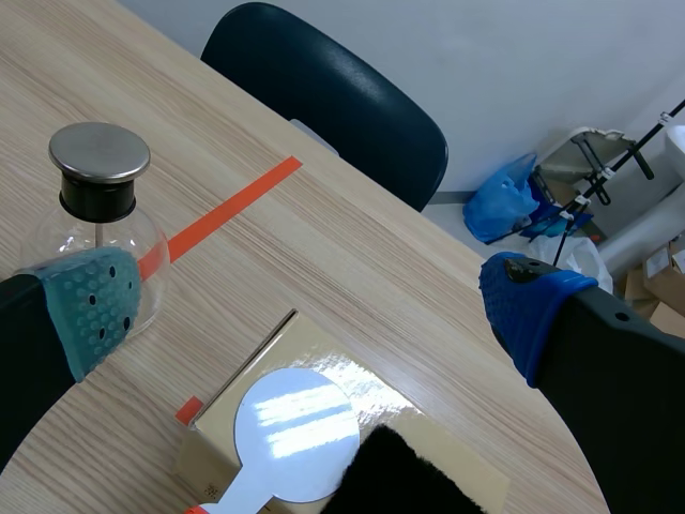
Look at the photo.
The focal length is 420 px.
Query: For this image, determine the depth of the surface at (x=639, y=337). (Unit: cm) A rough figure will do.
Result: 7
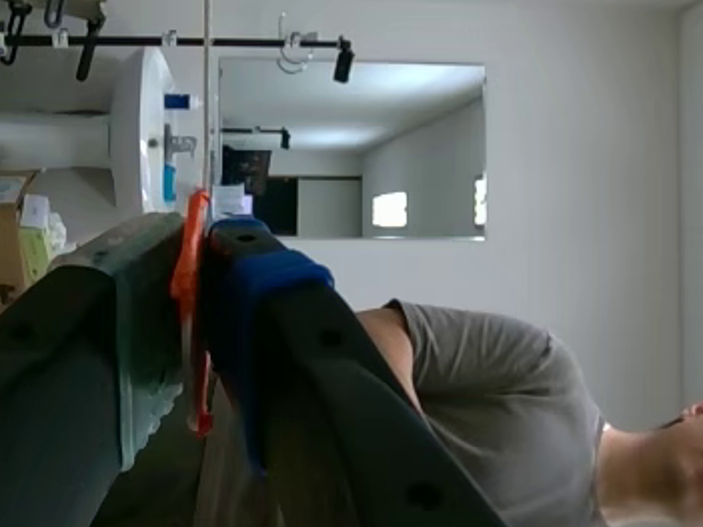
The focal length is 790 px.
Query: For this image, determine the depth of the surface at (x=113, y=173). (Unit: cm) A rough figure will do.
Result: 227
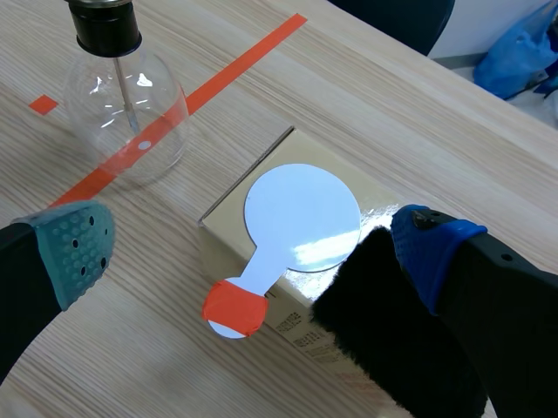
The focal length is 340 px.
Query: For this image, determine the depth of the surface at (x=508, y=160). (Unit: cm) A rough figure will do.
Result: 42
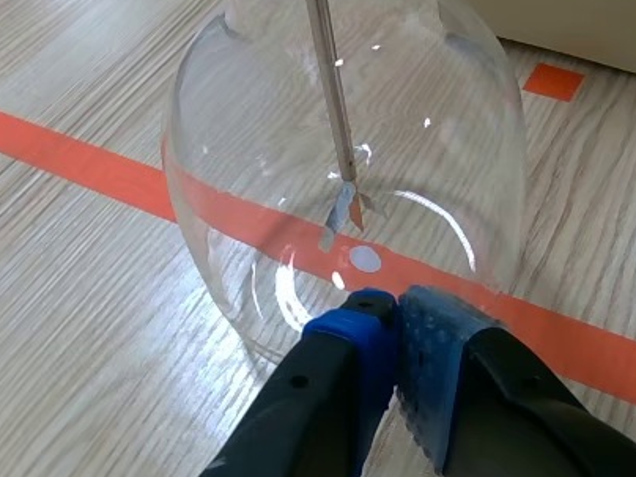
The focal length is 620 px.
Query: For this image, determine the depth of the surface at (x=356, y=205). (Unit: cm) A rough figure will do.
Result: 14
